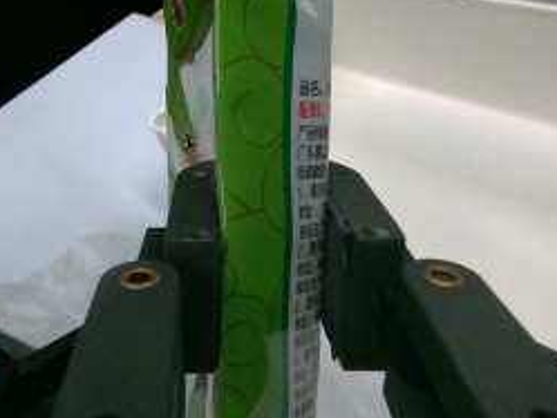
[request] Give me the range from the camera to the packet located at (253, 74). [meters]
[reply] 0.073 m
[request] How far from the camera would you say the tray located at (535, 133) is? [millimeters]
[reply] 347 mm
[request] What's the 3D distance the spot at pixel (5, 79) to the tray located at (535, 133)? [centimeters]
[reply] 116.4 cm
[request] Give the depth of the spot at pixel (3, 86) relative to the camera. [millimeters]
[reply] 1114 mm
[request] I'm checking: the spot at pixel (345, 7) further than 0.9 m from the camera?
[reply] No
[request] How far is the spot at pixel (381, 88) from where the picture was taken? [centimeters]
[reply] 40.0 cm
